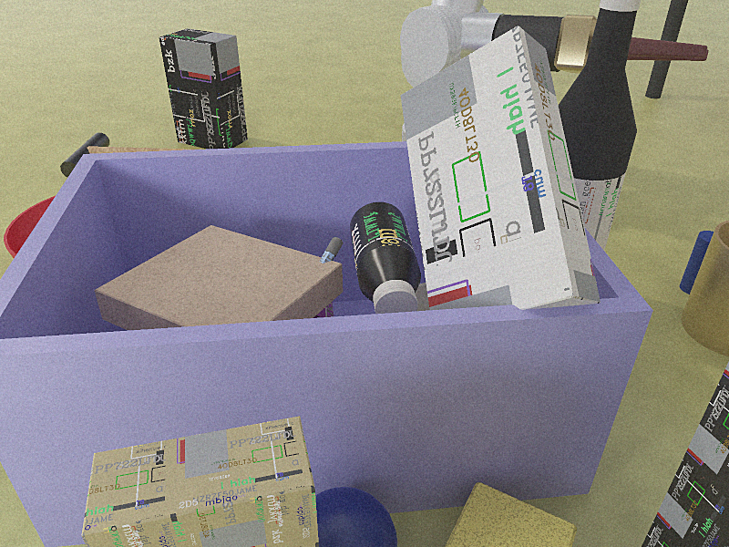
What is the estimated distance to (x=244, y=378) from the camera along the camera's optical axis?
337 mm

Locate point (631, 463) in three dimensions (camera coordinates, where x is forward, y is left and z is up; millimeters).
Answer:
(462, -205, -146)

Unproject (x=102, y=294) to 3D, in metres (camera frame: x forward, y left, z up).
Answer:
(0.418, 0.182, -0.014)

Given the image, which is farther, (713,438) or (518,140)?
(518,140)

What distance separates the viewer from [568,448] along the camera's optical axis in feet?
1.33

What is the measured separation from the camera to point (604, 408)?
15.27 inches

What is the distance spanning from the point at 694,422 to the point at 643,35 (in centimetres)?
141.3

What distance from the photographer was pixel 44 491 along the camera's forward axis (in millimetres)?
371

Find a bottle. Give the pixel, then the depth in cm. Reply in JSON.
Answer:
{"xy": [385, 258], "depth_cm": 42.9}

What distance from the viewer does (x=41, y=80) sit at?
48.87 inches

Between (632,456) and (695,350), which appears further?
(695,350)

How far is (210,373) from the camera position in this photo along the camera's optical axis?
33.2 centimetres

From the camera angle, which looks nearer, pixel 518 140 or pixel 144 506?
pixel 144 506

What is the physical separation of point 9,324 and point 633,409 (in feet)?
1.54

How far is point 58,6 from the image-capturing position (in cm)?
185.0

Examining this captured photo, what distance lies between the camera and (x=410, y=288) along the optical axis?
418 millimetres

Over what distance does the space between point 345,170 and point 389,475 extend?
0.27m

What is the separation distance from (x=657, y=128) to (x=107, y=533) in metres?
1.08

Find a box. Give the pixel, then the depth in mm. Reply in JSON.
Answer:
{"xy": [205, 87], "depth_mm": 892}
